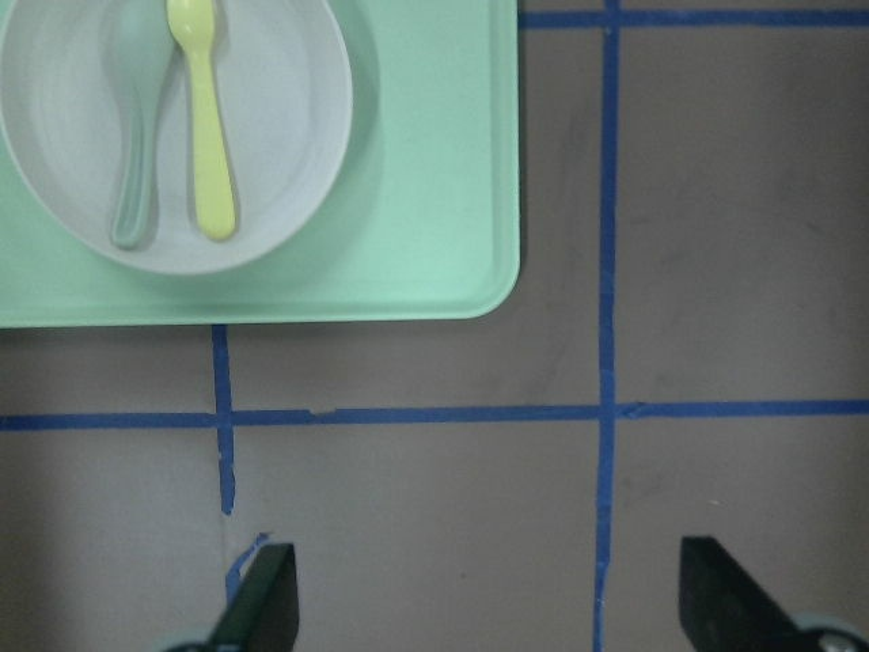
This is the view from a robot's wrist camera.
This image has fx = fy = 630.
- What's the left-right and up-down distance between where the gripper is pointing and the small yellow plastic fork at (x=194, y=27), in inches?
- To face the small yellow plastic fork at (x=194, y=27) head-on, the hand should translate 6.0 in left and 8.1 in up.
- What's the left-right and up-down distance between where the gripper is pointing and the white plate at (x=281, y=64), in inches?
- To face the white plate at (x=281, y=64) head-on, the hand should translate 4.1 in left and 7.4 in up.
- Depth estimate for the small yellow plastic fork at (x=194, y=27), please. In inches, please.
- The camera is separated from the small yellow plastic fork at (x=194, y=27) by 14.0 in.
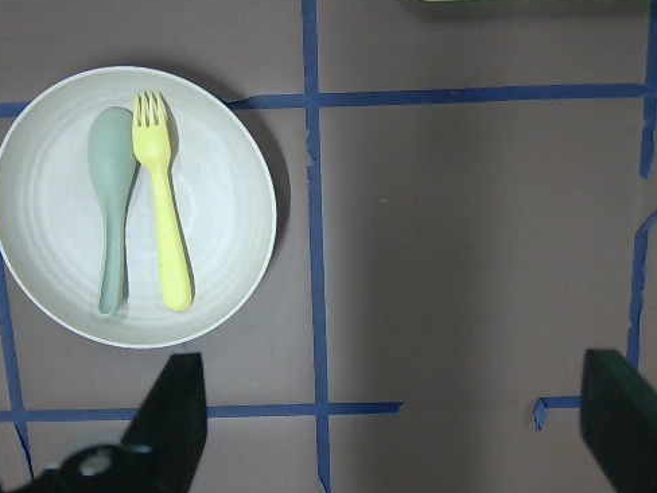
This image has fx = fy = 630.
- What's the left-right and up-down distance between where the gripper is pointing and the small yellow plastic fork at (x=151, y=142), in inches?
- To face the small yellow plastic fork at (x=151, y=142) head-on, the hand should translate 6.1 in left and 1.2 in up.
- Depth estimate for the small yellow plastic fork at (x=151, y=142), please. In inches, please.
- The camera is separated from the small yellow plastic fork at (x=151, y=142) by 17.3 in.
